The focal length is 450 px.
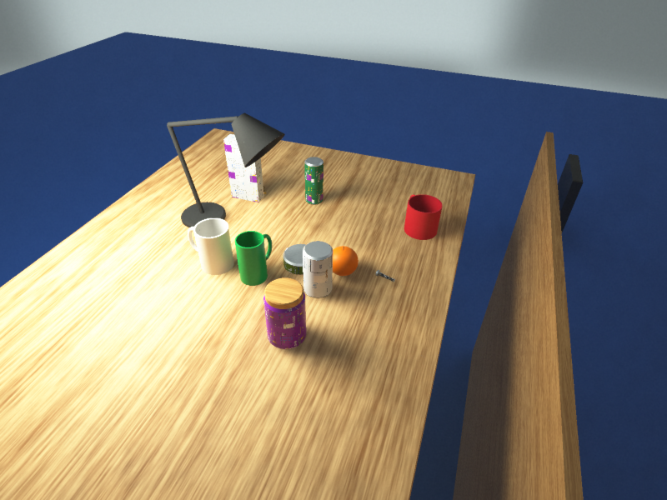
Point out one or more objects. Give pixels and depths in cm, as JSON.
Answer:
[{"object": "box", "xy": [243, 177], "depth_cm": 130.3}, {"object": "mug", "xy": [253, 257], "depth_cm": 101.1}]

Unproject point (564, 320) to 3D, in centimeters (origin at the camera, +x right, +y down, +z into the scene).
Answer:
(39.1, 11.9, 76.4)

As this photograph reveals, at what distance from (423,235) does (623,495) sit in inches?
47.53

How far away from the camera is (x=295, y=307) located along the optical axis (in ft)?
2.807

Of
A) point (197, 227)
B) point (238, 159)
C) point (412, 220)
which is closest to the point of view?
point (197, 227)

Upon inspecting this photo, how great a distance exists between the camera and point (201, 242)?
3.386ft

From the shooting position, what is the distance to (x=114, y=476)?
0.719 meters

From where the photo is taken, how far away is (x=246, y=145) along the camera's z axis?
977 mm

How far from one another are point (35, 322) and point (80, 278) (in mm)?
144

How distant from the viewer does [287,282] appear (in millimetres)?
883

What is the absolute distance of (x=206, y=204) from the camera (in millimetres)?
1297

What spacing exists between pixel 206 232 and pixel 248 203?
0.266m

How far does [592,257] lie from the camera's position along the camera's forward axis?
255.0cm

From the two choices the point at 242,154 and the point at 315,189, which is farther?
the point at 315,189

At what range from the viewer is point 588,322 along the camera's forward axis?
85.41 inches

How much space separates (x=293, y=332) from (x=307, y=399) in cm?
13.1

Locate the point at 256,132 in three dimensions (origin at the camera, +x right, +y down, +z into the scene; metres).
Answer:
(-0.166, -0.252, 0.973)

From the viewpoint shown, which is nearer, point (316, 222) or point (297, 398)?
point (297, 398)
